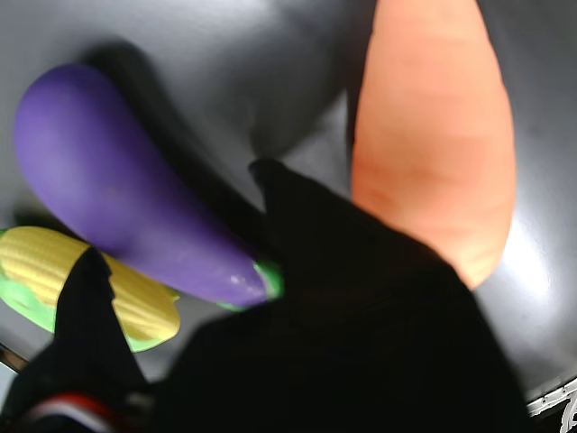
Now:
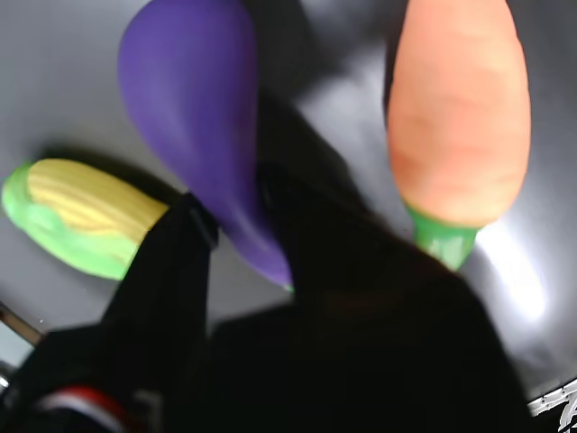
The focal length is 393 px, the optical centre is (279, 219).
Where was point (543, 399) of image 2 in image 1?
[544, 399]
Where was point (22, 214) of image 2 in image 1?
[0, 288]
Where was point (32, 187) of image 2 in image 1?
[5, 262]
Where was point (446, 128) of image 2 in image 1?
[415, 208]
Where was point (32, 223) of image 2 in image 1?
[11, 296]
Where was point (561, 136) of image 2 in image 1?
[551, 169]
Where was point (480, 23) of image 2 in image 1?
[456, 78]
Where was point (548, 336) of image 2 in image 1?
[544, 346]
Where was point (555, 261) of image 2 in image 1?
[547, 284]
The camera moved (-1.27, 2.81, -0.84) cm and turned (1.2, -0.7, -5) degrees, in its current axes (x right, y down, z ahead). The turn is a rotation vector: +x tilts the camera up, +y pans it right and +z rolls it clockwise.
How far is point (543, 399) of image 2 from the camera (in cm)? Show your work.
Match in image 1: (544, 399)
Lens distortion: too large to triangulate
Estimated depth ≈ 28.0 cm
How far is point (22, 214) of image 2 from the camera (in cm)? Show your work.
Match in image 1: (0, 288)
Lens distortion: too large to triangulate
Estimated depth ≈ 15.8 cm
